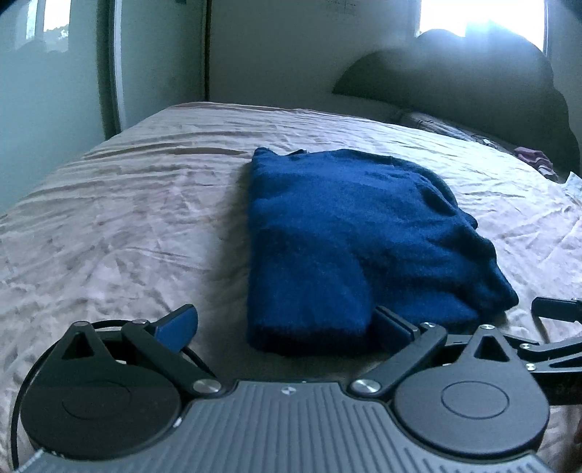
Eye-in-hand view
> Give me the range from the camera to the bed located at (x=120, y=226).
21.6 centimetres
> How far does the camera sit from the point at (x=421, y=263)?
17.2 centimetres
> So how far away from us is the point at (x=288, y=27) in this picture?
112.2 centimetres
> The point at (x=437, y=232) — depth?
19.3 centimetres
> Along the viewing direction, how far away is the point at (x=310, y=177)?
23.0 centimetres
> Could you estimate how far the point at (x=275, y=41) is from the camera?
117.8 centimetres
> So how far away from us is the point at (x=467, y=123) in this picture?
123.2 centimetres
